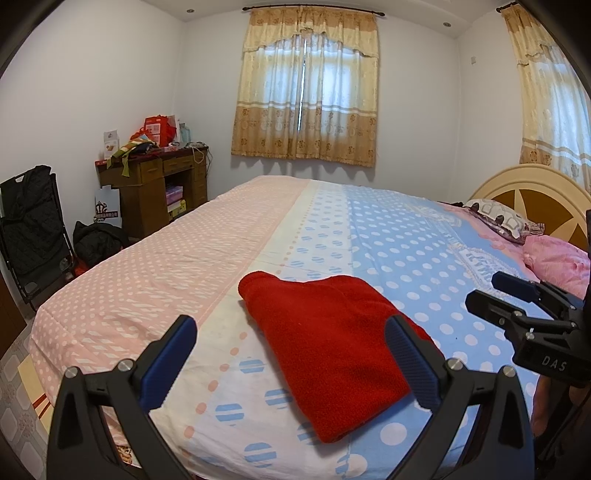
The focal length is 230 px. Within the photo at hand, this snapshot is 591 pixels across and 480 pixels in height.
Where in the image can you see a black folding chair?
(29,228)

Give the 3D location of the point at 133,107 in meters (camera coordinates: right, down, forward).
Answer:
(-1.472, -1.378, 1.438)

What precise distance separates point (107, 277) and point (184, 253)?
188 mm

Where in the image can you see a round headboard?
(532, 191)

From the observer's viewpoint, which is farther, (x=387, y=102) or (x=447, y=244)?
(x=387, y=102)

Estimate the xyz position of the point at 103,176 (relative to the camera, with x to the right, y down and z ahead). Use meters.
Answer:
(-1.510, -0.617, 1.303)

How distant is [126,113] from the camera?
4.506 ft

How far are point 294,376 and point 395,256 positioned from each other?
1.526 ft

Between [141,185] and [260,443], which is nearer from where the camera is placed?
[260,443]

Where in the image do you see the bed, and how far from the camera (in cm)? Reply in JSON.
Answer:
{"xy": [280, 222], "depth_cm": 69.0}

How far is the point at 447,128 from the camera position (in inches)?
65.87

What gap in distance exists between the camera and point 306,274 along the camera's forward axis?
0.44 m

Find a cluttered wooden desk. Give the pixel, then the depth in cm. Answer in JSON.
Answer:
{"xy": [154, 185], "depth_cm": 149.1}

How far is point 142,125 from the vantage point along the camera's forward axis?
5.382 feet

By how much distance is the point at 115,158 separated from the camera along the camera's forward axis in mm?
1190

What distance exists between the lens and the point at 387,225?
76.4 cm

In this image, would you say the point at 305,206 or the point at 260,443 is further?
the point at 305,206

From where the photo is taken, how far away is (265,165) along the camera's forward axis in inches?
88.22

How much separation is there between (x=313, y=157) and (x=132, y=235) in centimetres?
179.6

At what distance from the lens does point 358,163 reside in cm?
203.4

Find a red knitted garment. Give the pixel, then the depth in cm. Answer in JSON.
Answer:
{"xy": [325, 333], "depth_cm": 22.3}

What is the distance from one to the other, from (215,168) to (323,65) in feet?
5.29
